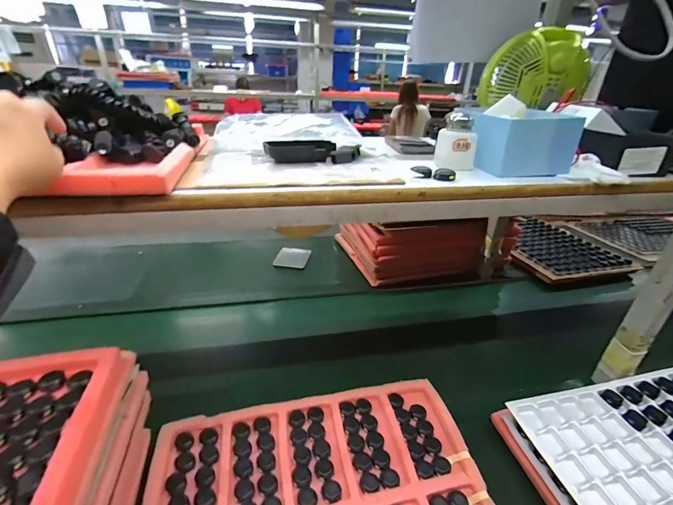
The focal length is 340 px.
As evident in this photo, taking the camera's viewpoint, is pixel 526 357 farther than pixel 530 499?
Yes

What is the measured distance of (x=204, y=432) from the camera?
1.892 feet

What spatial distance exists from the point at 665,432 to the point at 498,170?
1.688ft

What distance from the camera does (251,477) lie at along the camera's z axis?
523mm

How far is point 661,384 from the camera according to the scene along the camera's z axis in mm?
626

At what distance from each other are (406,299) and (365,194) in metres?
0.673

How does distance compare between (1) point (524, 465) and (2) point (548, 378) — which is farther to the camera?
(2) point (548, 378)

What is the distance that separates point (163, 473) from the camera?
1.717 ft

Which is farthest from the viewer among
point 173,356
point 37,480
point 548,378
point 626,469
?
point 548,378

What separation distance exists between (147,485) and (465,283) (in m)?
0.939

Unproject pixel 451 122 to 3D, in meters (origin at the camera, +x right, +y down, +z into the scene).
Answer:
(0.176, -0.199, 0.516)

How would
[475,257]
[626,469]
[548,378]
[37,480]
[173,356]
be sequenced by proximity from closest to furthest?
[37,480], [626,469], [173,356], [548,378], [475,257]

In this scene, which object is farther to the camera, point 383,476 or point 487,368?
point 487,368

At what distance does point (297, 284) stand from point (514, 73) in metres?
0.808

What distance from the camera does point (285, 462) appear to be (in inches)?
21.37

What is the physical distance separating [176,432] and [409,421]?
15.89 inches

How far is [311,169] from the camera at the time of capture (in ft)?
1.613

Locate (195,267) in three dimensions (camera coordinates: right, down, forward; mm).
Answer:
(-538, 58, 1293)

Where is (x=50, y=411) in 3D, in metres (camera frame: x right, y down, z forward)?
(-0.350, 0.194, 0.413)

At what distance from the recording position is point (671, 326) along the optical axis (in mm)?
975

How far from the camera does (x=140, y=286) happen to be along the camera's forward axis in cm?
120.6

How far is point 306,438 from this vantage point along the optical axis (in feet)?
1.902

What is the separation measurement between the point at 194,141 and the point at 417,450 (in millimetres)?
635
